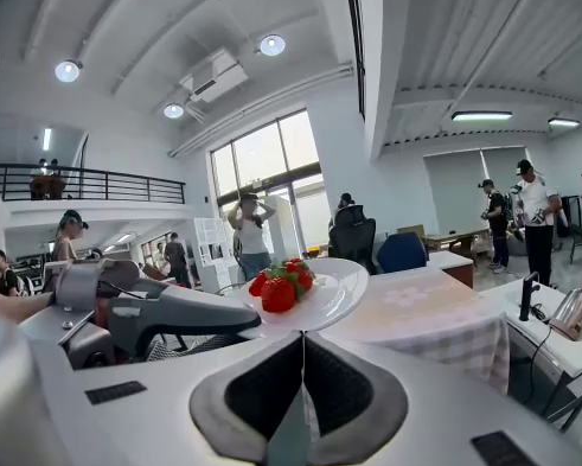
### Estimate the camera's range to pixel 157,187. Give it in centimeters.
The camera is 502.8 cm from pixel 157,187.

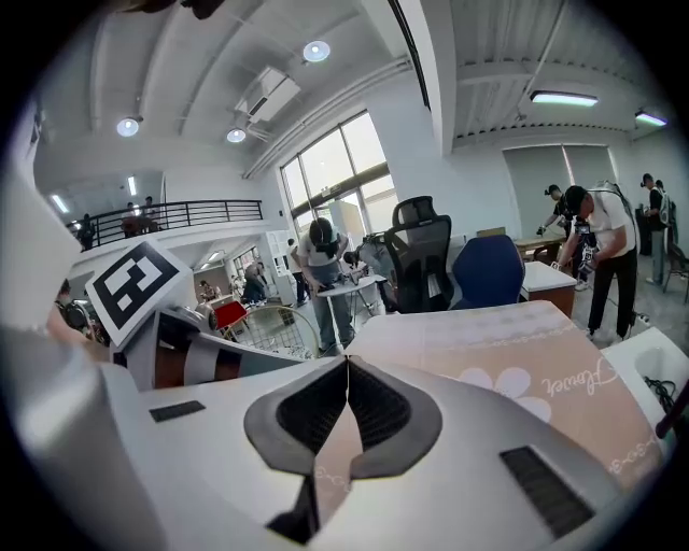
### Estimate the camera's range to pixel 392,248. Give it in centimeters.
The camera is 98.9 cm from pixel 392,248.

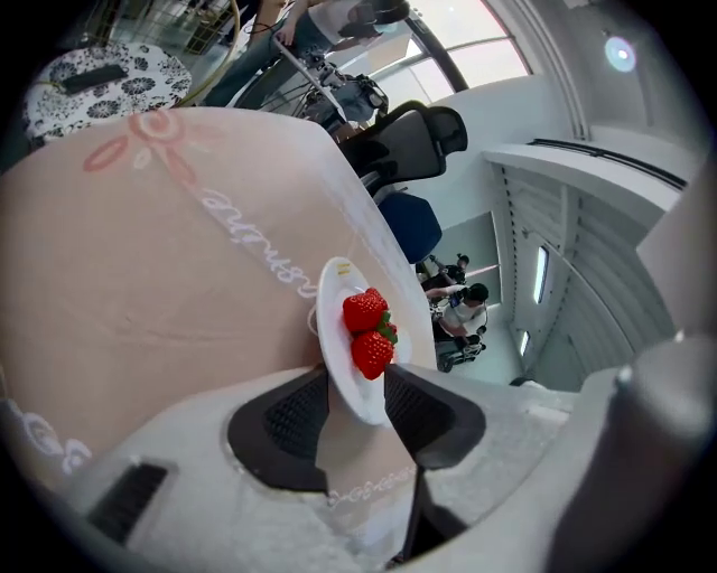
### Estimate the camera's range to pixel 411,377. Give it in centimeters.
The camera is 7.6 cm from pixel 411,377.

